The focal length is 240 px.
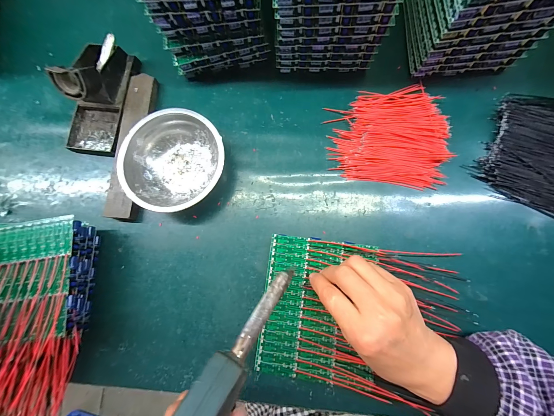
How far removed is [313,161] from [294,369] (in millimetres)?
246

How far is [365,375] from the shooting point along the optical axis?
0.249 m

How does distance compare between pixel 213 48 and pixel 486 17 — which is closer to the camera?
pixel 486 17

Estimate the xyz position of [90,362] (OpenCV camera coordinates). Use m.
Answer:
(-0.226, 0.186, 0.287)

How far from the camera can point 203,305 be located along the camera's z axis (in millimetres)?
291

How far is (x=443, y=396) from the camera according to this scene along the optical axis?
202mm

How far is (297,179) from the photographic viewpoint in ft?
1.018

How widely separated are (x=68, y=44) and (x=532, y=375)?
680 mm

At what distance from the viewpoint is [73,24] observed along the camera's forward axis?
0.362m

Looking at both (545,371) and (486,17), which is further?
(486,17)

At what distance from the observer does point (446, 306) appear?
0.883 feet

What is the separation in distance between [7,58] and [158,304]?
1.487ft

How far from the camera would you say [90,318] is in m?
0.292

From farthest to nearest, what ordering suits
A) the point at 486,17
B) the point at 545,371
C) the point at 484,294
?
the point at 484,294
the point at 486,17
the point at 545,371

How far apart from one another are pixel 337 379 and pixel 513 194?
29.4cm

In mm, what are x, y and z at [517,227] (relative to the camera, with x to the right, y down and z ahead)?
(281, 23, 276)

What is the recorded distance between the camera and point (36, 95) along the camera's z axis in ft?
1.156

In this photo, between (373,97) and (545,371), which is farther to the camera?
(373,97)

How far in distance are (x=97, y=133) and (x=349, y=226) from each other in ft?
1.204

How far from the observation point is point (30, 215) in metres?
0.320

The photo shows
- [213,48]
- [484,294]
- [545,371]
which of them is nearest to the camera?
[545,371]

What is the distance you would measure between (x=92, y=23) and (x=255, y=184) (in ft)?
1.189

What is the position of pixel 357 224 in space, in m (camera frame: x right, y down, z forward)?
(0.100, 0.021, 0.294)
